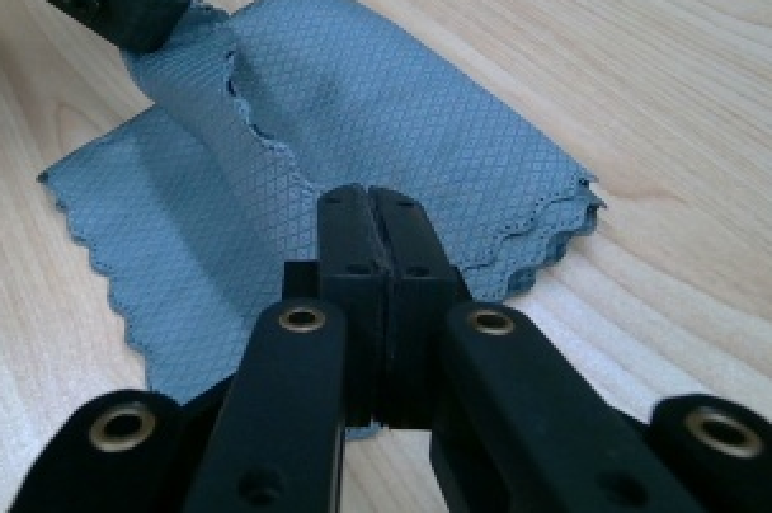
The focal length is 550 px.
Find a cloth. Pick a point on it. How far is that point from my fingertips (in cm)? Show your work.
Where the fingertips would meet: at (362, 247), depth: about 11.2 cm
Cloth: at (311, 105), depth: about 17.4 cm
Ahead = object depth - fingertip depth = 17.4 - 11.2 = 6.2 cm
Right of the fingertips: about -1.1 cm
Down from the fingertips: about -4.1 cm
Straight-line distance = sqrt(ahead^2 + right^2 + down^2) = sqrt(6.2^2 + (-1.1)^2 + (-4.1)^2) = 7.5 cm
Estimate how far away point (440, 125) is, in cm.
16.1
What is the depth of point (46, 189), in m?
0.175
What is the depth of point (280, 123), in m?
0.173
